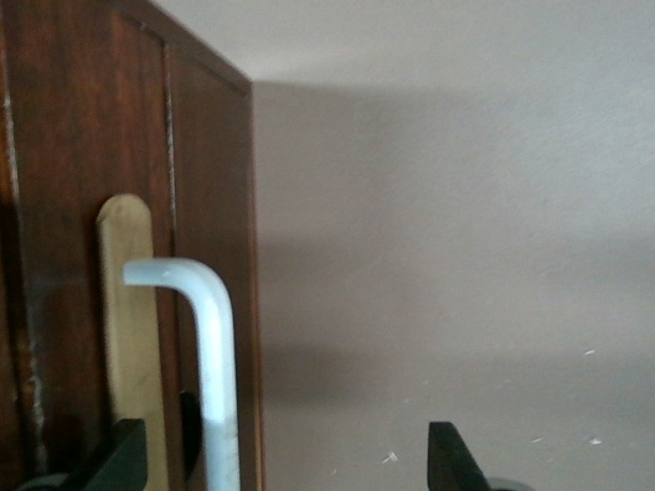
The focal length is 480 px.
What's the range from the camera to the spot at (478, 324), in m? 0.287
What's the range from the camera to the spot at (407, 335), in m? 0.294
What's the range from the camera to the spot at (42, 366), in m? 0.119
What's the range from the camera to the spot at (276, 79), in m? 0.292
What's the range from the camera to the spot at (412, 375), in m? 0.296
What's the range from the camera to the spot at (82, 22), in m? 0.136
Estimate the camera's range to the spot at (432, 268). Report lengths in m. 0.288
